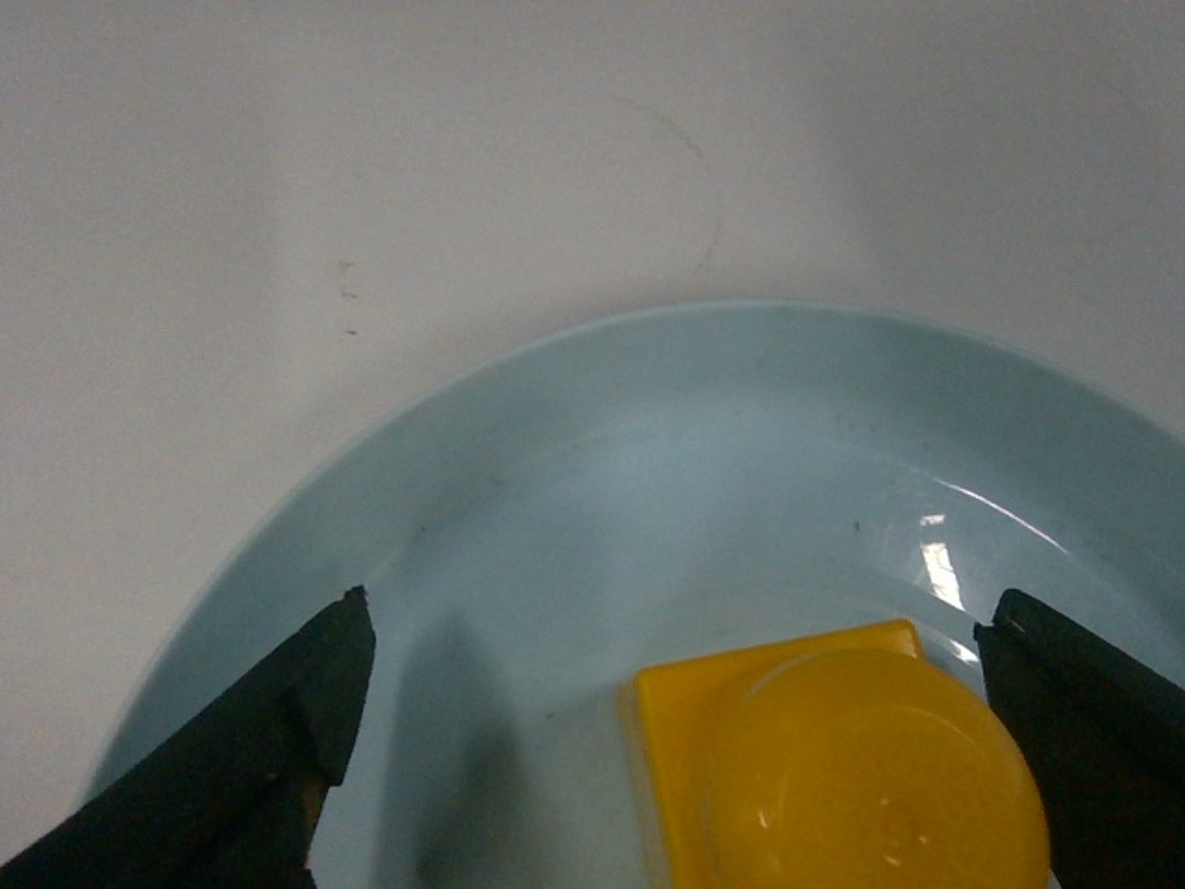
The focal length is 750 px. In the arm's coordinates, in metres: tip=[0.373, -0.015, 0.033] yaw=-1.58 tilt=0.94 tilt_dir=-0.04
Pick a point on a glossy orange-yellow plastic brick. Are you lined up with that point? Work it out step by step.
Glossy orange-yellow plastic brick: pixel (834, 767)
Spot straight below the gripper: (662, 648)
Offset right in the picture ≈ 0.011 m
Offset up in the picture ≈ -0.018 m
Picture right, in the arm's axes = (cos(yaw), sin(yaw)) = (cos(-1.58), sin(-1.58)) = (-0.009, -1.000)
Picture up, in the arm's axes = (-sin(yaw), cos(yaw)) = (1.000, -0.009)
Move = offset right · picture right + offset up · picture up = 0.011 · (-0.009, -1.000) + (-0.018) · (1.000, -0.009) = (-0.018, -0.011) m
Target = tip + move = (0.373, -0.015) + (-0.018, -0.011) = (0.355, -0.026) m
Length of the move = √((-0.018)² + (-0.011)²) = 0.021 m
Lined up (within 0.02 m)? 0.021 ≥ 0.02, so no
